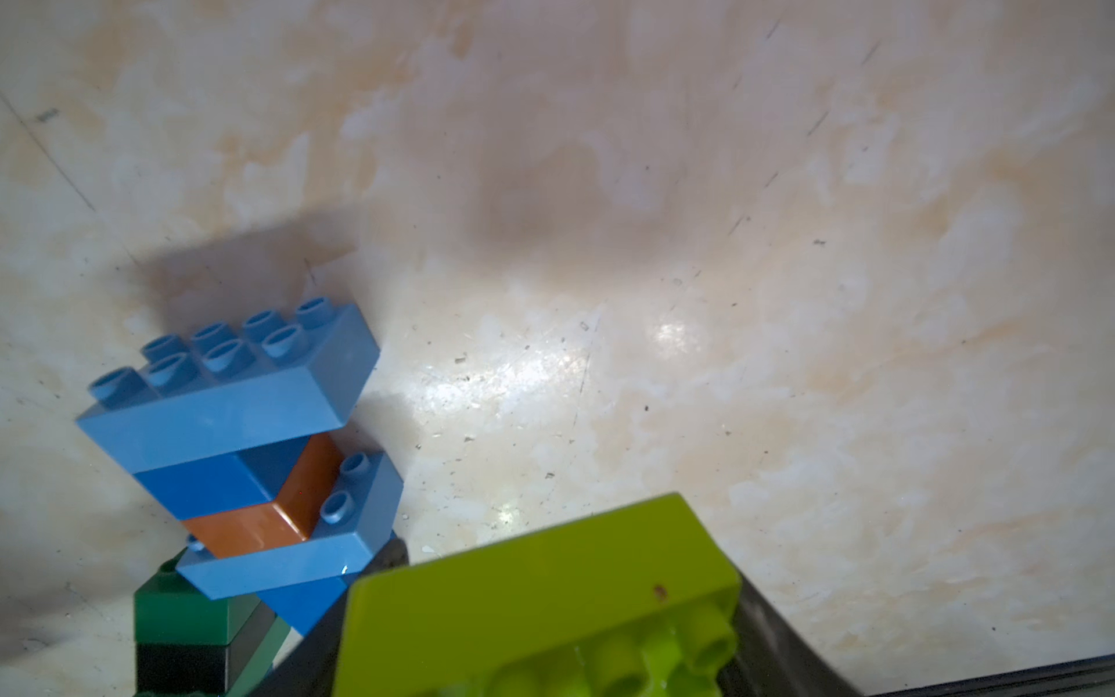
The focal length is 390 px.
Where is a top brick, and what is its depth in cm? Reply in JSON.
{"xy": [218, 395], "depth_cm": 9.7}
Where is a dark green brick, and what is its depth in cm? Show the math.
Position in the image: (180, 615)
Opposite edges: (142, 585), (230, 641)
Size in pixels = sqrt((230 - 142)^2 + (641 - 585)^2) = 104 px
True size: about 3.7 cm
Distance from the camera = focal length * true size / size in pixels = 390 * 3.7 / 104 = 13.9 cm
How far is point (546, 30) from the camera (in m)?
0.09
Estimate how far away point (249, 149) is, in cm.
10.0
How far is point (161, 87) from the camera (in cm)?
9.3
